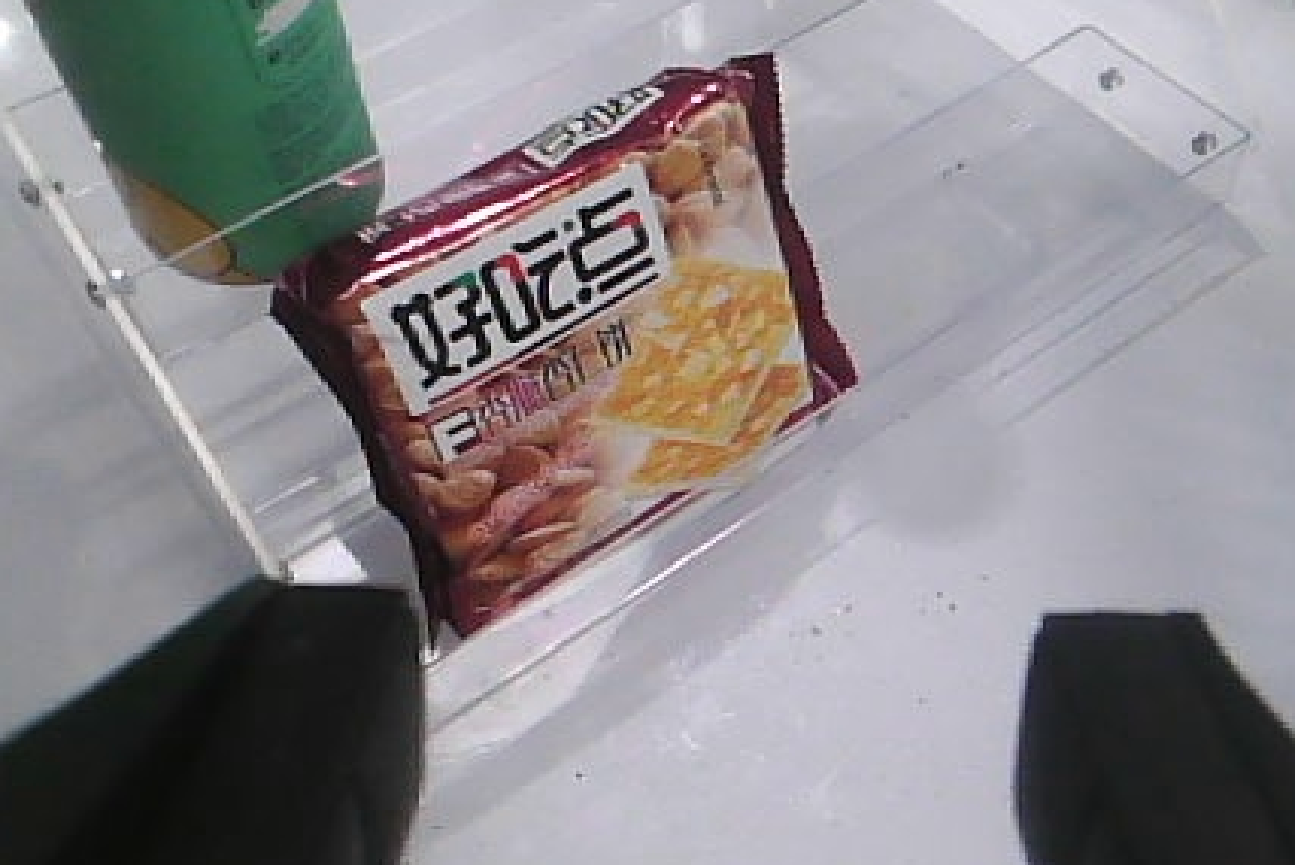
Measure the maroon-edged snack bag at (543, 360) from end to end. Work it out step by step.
Physical size ≈ 13.3 cm
Endpoints: (367, 455), (795, 225)
Apparent size = √((795 - 367)² + (455 - 225)²) = 486 px
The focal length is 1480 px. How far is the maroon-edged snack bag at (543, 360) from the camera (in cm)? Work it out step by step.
Depth = focal length × physical size / apparent size = 1480 × 13.3 / 486 = 40.5 cm
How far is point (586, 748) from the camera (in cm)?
40.9
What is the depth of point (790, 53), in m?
0.592
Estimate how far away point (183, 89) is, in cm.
33.6
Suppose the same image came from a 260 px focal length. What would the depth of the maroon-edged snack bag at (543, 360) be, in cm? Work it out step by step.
Depth = focal length × physical size / apparent size = 260 × 13.3 / 486 = 7.1 cm
